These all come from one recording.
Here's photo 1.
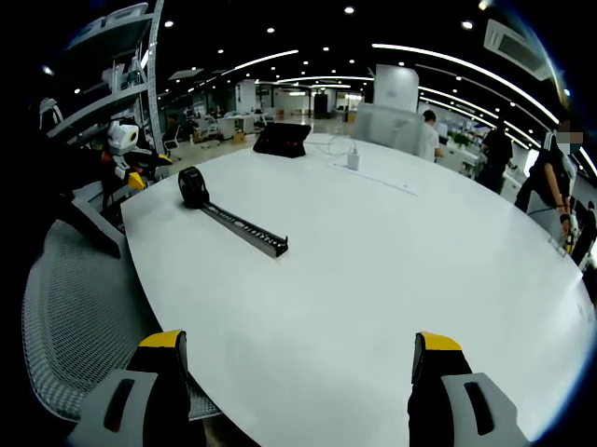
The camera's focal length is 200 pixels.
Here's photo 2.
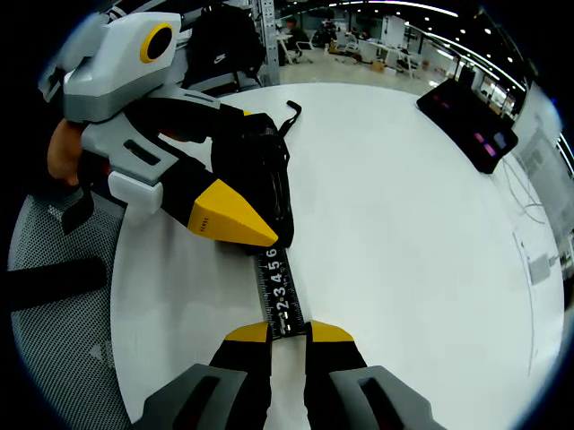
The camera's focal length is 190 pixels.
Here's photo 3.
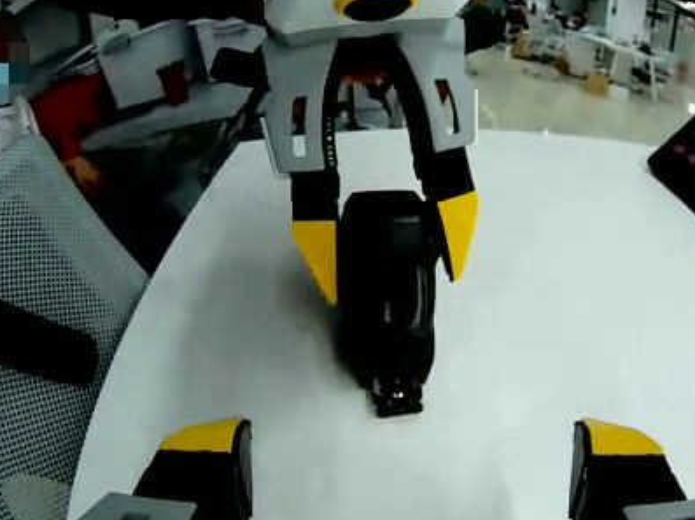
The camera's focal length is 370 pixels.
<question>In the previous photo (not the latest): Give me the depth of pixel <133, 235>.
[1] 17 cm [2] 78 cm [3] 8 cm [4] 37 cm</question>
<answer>1</answer>
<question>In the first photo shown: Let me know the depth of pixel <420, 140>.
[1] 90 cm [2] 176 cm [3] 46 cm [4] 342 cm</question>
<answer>1</answer>
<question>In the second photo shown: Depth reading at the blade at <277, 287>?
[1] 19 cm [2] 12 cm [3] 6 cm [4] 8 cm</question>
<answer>2</answer>
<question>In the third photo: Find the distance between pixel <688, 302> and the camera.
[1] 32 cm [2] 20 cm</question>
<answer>2</answer>
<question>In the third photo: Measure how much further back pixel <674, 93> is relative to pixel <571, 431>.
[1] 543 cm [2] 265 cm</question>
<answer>2</answer>
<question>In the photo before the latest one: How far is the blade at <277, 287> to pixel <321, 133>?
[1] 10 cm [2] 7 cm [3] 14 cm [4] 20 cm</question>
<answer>4</answer>
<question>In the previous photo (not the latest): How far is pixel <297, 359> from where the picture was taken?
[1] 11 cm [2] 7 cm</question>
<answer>1</answer>
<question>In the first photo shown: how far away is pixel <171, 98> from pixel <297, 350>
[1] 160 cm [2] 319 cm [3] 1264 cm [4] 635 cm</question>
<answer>4</answer>
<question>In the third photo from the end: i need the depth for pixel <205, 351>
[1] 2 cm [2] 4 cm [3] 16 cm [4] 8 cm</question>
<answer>3</answer>
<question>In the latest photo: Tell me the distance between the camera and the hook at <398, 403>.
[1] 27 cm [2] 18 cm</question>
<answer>2</answer>
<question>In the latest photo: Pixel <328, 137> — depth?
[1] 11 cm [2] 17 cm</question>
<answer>2</answer>
